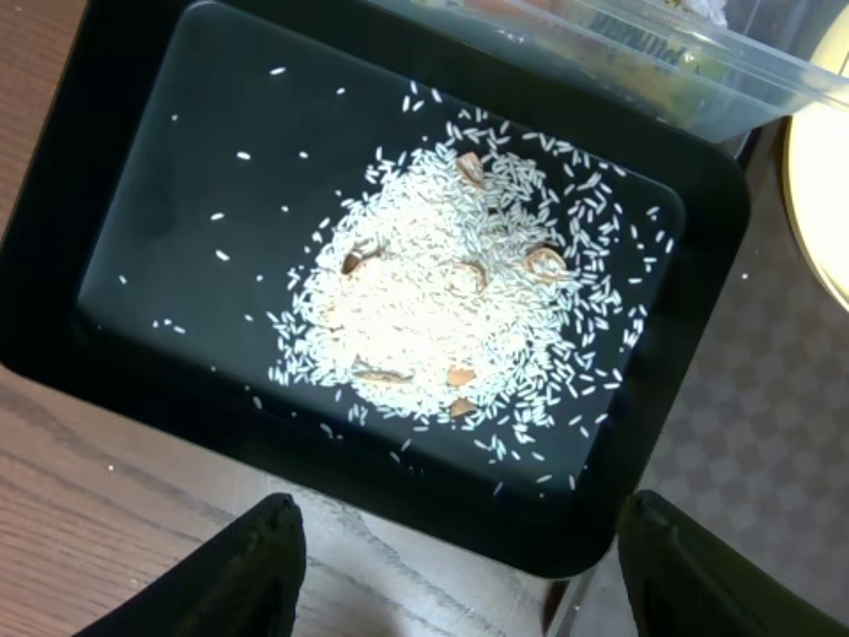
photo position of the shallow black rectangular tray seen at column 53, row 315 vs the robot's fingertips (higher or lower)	Higher
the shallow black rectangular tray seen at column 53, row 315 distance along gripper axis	6 in
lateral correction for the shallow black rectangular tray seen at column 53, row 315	Left
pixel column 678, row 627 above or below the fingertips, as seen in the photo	Below
